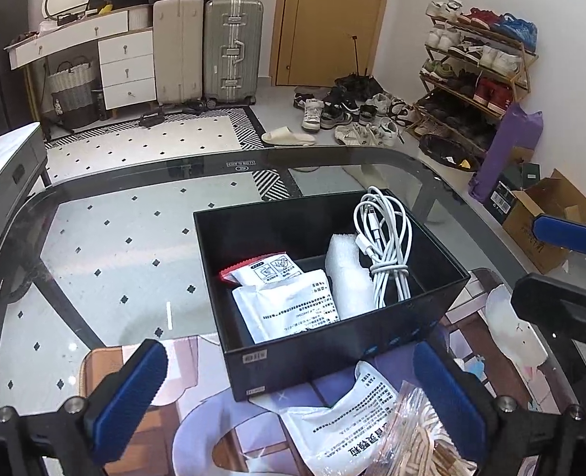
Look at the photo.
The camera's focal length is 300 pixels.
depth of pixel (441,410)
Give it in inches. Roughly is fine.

3

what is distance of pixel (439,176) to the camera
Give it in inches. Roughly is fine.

18

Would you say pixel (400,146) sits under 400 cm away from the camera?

yes

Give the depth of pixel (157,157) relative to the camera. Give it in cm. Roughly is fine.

120

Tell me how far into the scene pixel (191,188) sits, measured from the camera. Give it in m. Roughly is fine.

0.96

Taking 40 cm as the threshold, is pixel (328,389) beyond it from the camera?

no

